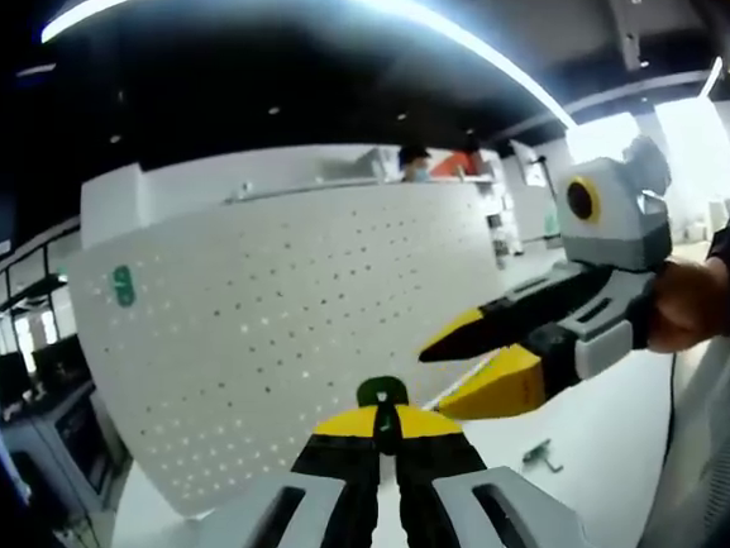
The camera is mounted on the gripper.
depth of the spot at (305,287)
The camera is 12.6 inches from the spot at (305,287).

Would you say the spot at (271,358) or the spot at (160,329) is farther from the camera?
My answer is the spot at (271,358).

What's the depth to the spot at (228,409)?
It's about 10.0 inches away.

I need to know which of the spot at (370,110) and the spot at (501,193) is farther from the camera.
The spot at (501,193) is farther.

